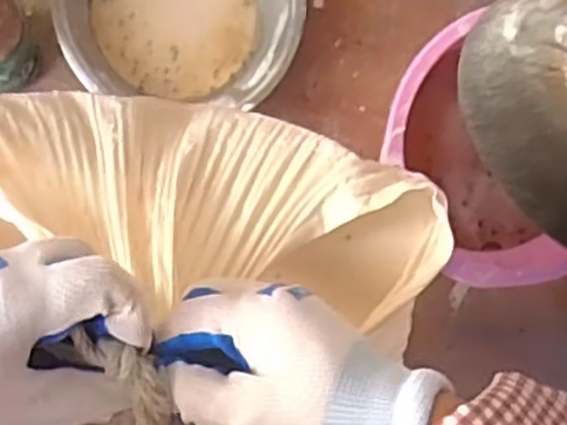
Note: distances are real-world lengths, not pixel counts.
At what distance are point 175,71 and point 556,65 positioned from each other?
24.31 inches

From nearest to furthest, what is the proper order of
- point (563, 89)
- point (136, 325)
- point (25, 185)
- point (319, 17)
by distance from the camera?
point (136, 325)
point (25, 185)
point (563, 89)
point (319, 17)

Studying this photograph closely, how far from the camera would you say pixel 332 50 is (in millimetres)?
1277

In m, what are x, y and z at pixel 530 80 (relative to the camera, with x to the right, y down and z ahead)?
(0.224, -0.120, 0.794)

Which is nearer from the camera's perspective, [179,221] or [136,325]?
[136,325]

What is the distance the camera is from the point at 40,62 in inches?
45.99

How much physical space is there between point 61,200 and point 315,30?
888mm

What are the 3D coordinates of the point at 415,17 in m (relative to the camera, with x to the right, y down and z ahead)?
(0.195, -0.295, 1.298)

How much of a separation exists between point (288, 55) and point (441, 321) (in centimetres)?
48.8

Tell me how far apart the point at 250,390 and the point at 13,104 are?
0.25 meters

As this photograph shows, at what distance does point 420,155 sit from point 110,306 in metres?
1.00

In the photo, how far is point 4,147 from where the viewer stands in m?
0.45

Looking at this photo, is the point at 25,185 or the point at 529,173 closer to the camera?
the point at 25,185

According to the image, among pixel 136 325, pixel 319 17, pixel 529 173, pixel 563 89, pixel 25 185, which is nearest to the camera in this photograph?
pixel 136 325

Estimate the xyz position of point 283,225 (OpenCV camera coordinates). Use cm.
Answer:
(-0.1, 0.8, 46.3)

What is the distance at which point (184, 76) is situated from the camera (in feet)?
4.01

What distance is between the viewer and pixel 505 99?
0.83 metres

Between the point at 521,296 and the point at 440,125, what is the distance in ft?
1.07

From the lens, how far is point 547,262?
1.23 meters

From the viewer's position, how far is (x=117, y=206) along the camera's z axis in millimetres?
445

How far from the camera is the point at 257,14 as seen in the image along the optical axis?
1241 millimetres

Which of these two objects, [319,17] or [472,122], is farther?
[319,17]

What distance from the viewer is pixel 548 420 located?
32.8cm
